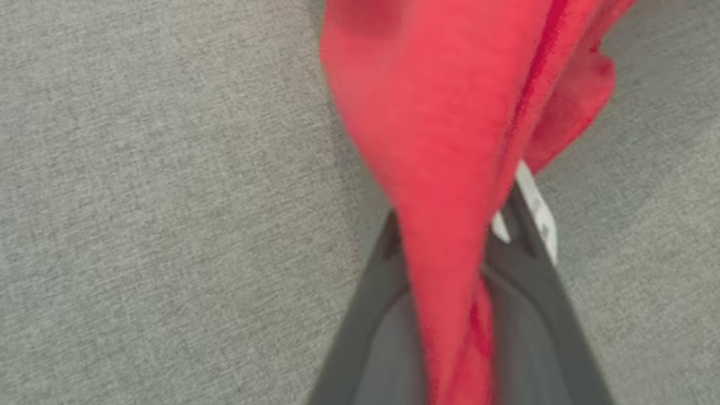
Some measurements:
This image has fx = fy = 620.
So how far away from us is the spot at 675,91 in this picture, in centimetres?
23.0
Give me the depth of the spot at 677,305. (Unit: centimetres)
20.3
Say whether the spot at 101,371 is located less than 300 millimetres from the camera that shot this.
yes
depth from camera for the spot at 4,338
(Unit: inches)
7.8
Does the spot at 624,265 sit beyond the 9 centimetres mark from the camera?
yes
